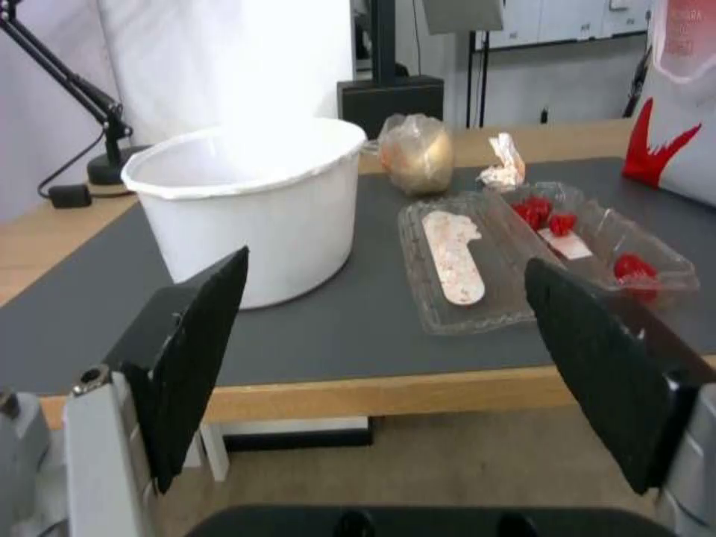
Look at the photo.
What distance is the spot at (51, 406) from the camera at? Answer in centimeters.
The camera is 24.4 cm from the spot at (51, 406).

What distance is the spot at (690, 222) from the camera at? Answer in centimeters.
The camera is 38.8 cm from the spot at (690, 222).

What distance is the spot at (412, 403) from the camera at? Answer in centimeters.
The camera is 24.8 cm from the spot at (412, 403).

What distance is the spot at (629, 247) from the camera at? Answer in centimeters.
The camera is 31.0 cm from the spot at (629, 247).

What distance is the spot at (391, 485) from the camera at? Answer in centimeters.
The camera is 114.5 cm from the spot at (391, 485).

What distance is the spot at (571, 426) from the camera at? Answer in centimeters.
The camera is 125.0 cm from the spot at (571, 426).

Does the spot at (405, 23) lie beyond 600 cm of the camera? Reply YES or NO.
NO.

